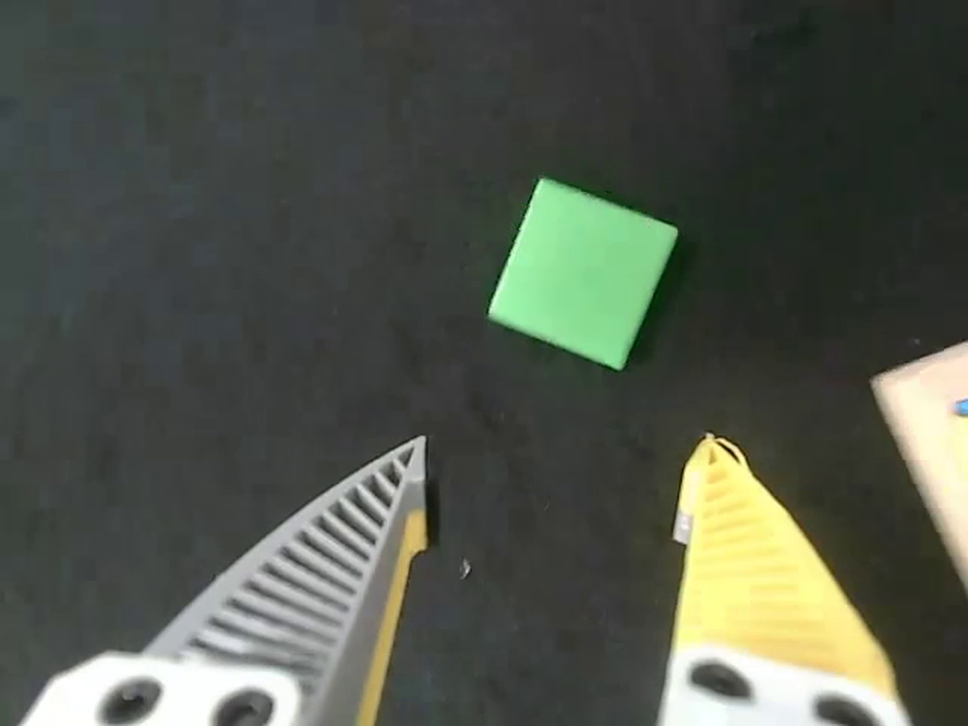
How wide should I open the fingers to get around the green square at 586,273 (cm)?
3.4cm
